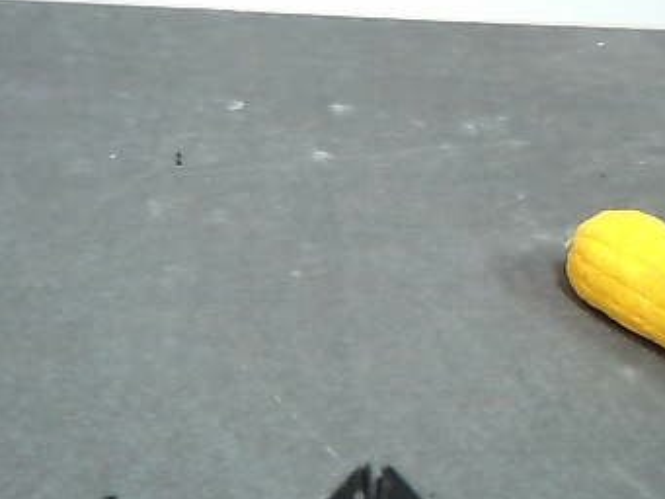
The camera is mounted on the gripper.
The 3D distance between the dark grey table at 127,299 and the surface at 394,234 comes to 0.131 m.
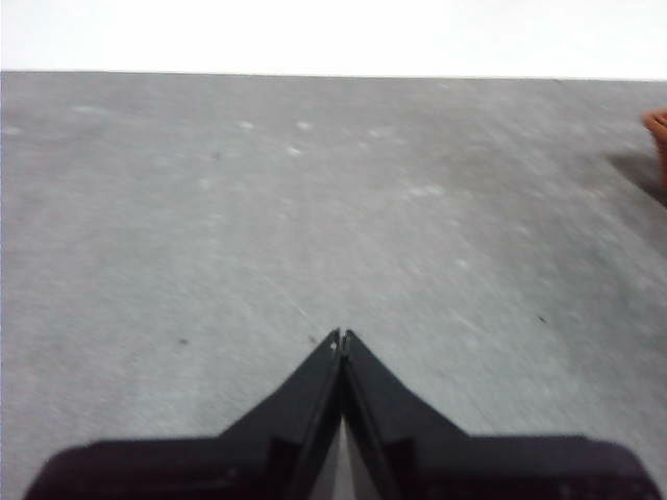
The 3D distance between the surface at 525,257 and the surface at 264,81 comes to 0.463 m.
